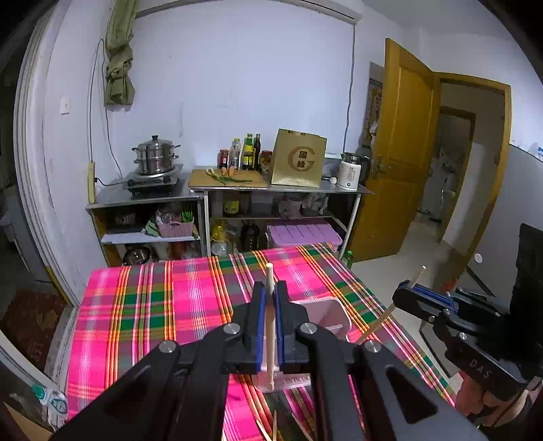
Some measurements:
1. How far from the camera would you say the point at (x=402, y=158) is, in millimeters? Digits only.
1355
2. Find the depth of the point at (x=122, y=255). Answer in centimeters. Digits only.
124.1
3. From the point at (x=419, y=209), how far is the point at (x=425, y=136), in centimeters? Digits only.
208.9
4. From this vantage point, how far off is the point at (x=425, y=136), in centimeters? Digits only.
129.4
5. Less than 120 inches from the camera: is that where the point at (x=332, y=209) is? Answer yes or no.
yes
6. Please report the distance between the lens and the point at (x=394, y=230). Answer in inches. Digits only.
69.8
